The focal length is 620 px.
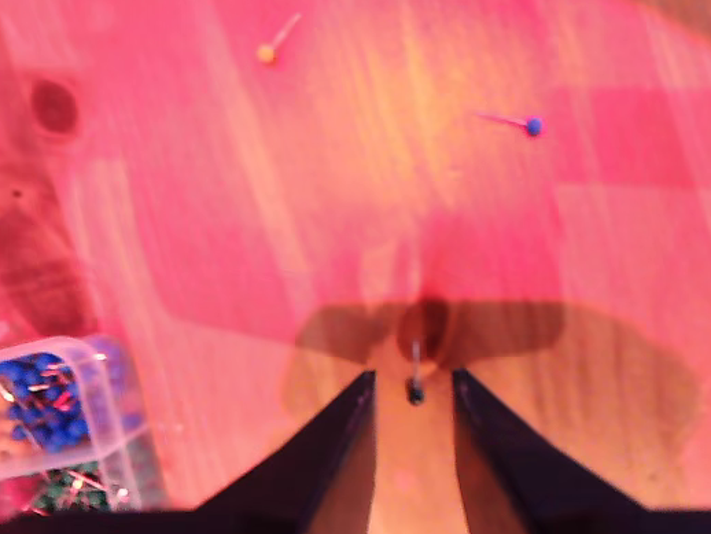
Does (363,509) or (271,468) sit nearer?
(271,468)

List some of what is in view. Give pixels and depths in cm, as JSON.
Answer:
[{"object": "dark pin", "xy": [413, 391], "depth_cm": 14.2}, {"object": "blue pin", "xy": [533, 126], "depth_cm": 13.3}, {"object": "pale pin", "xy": [266, 52], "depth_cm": 14.1}]

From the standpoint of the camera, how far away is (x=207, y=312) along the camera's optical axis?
0.492ft

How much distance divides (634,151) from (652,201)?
11 millimetres

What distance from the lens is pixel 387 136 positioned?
5.47 inches

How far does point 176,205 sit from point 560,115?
0.296 feet

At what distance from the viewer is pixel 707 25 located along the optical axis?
0.125 meters

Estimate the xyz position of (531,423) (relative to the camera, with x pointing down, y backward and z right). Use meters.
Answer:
(0.035, -0.138, 0.039)

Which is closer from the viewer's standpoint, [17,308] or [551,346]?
[551,346]

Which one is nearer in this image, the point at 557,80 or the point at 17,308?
the point at 557,80

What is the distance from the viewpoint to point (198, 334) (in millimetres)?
151

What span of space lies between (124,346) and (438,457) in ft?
0.260

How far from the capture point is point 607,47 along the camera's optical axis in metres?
0.129

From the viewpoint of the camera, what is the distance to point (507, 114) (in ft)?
0.439

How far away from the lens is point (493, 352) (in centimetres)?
13.8

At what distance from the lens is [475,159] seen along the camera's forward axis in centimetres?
13.6

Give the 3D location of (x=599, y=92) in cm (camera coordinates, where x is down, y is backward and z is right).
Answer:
(-3.7, -13.0, 5.2)
